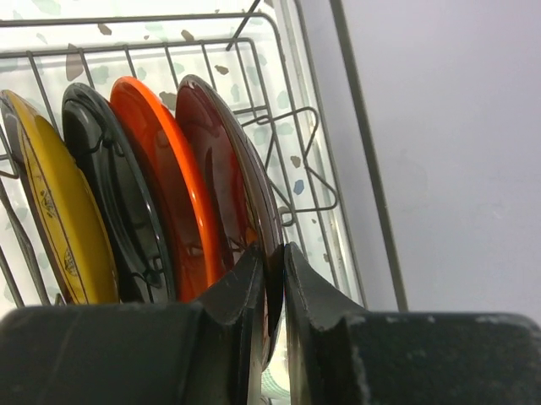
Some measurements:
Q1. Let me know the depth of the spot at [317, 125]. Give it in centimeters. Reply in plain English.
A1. The range from the camera to the spot at [317, 125] is 35.4 cm.

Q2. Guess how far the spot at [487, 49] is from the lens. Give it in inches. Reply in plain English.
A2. The range from the camera to the spot at [487, 49] is 9.3 in.

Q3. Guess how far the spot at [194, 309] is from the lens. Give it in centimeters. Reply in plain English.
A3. The depth of the spot at [194, 309] is 3.4 cm.

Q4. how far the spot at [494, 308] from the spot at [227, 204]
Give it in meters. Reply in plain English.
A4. A straight line from the spot at [494, 308] to the spot at [227, 204] would be 0.267 m long.

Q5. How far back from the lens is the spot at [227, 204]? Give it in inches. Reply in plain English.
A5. In camera coordinates, the spot at [227, 204] has a depth of 5.8 in.

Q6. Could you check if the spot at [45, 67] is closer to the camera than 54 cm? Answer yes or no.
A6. yes

